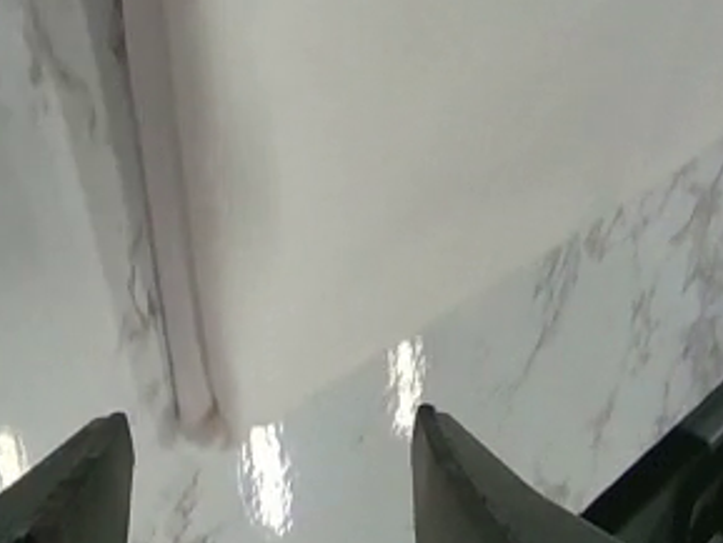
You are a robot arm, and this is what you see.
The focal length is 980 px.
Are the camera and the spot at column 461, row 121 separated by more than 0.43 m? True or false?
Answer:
false
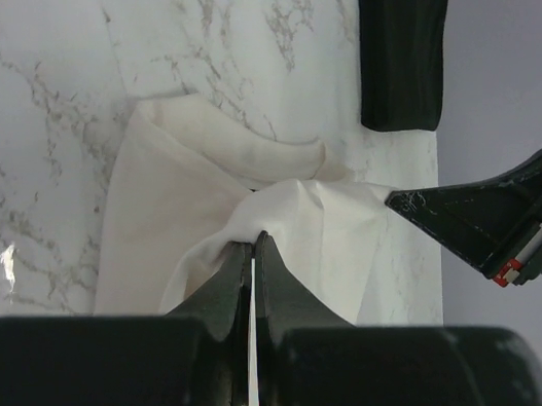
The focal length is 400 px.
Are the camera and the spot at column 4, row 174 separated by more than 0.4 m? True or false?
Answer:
false
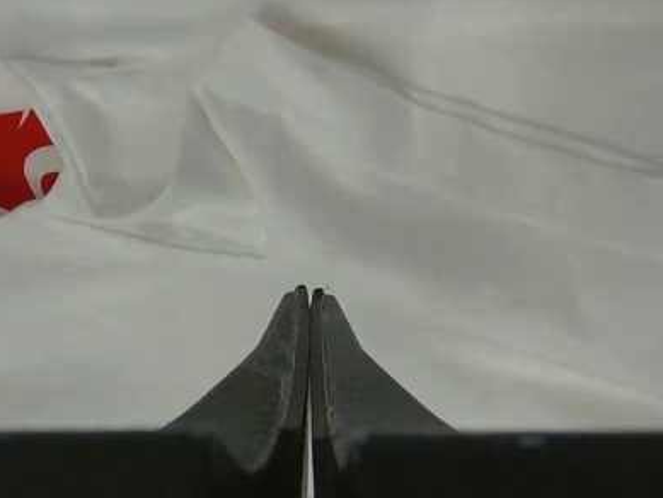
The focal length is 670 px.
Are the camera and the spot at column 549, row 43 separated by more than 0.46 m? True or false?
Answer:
false
